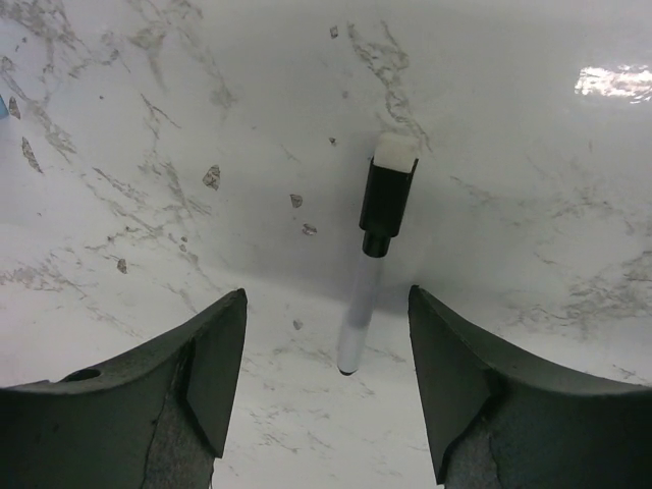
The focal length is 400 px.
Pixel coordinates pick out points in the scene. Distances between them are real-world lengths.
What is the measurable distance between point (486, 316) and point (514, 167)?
5.8 cm

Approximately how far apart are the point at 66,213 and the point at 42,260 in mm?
51

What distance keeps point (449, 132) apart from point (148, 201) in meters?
0.123

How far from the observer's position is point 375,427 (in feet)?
0.688

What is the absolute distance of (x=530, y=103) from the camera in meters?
0.102

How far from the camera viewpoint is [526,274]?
13.1cm

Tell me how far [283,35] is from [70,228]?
150 millimetres

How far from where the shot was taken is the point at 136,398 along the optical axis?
65 millimetres

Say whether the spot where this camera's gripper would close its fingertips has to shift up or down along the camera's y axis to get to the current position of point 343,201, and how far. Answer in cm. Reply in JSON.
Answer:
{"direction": "up", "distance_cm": 3.4}

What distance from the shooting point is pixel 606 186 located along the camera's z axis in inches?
4.26

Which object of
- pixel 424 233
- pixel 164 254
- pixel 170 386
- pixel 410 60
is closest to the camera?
pixel 170 386

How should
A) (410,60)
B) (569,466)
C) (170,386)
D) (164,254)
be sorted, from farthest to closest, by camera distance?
(164,254), (410,60), (170,386), (569,466)

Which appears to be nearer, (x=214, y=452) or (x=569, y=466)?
(x=569, y=466)

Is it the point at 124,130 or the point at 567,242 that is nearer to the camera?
the point at 567,242

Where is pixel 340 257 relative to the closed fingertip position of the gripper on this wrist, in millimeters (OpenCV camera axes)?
(5, -14, 2)

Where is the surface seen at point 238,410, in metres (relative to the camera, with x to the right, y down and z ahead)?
(-0.057, 0.101, 0.245)

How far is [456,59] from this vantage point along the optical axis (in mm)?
102

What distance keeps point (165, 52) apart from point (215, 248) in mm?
76

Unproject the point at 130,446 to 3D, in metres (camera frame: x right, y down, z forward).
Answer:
(-0.033, 0.033, 0.064)

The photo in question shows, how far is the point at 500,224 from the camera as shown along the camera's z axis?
0.407ft

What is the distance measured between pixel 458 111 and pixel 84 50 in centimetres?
12.6

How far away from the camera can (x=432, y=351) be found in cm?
11.4

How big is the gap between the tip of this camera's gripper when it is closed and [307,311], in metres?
0.028

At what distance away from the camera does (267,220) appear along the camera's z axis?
0.499ft

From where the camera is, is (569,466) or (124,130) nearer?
(569,466)

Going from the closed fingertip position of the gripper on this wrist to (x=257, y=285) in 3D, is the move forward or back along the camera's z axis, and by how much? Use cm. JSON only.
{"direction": "forward", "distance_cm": 2.6}

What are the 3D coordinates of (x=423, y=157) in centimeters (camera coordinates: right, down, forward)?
(2.7, -2.7, 12.0)
